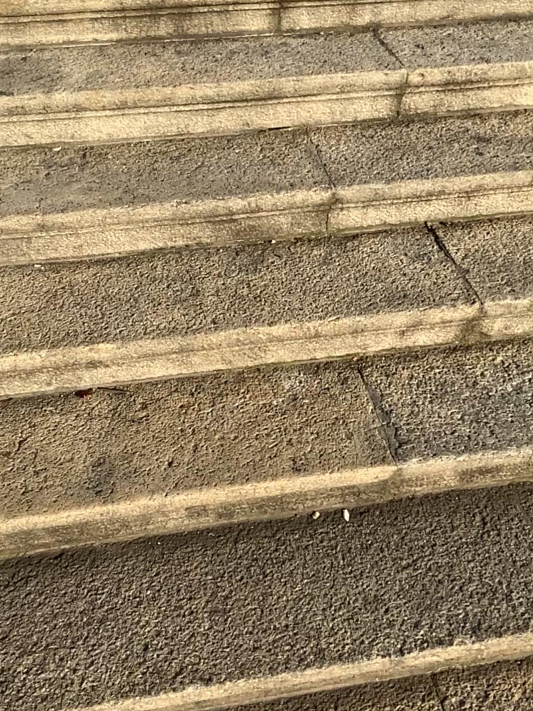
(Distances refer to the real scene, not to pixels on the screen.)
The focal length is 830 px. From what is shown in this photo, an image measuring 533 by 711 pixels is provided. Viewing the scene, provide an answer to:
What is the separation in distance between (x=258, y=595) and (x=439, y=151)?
1.14 metres

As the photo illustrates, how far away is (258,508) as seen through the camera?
1588 millimetres

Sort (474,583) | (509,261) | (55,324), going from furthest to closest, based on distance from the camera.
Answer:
1. (509,261)
2. (55,324)
3. (474,583)

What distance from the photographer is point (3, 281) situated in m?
1.84

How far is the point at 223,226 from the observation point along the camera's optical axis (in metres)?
1.89

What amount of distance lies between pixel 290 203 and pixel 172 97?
427 mm

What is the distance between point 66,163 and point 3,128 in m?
0.16

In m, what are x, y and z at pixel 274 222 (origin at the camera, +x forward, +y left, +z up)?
(1.89, -0.02, 0.30)

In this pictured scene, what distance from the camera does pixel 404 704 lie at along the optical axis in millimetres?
1464

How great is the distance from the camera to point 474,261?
1.88 m

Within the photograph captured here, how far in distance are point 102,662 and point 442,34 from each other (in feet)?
5.87

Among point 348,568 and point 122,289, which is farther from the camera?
point 122,289

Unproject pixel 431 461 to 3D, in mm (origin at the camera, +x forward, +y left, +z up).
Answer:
(1589, -317, -204)

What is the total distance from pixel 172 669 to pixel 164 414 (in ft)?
1.68

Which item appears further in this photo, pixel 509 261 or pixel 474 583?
pixel 509 261

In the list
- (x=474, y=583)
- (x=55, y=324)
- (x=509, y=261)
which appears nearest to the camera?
(x=474, y=583)

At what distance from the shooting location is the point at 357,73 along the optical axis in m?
2.08

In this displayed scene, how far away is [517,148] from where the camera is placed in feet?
6.67

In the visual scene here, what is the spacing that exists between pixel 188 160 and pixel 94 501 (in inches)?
34.6

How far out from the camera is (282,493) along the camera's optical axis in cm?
156

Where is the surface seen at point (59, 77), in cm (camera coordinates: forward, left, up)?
(206, 51, 69)

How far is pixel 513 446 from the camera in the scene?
1621 mm
